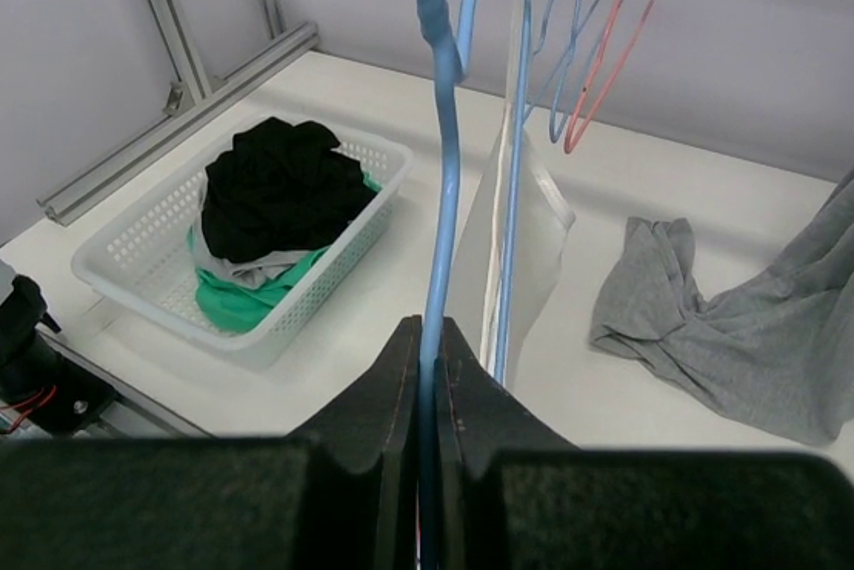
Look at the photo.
> If the black garment at 285,193 were pushed to the right in the image, would it end up nearer the photo's centre?
yes
> Nudging the black garment at 285,193 so it sits further from the image's vertical centre line means moving it which way, left or right?
left
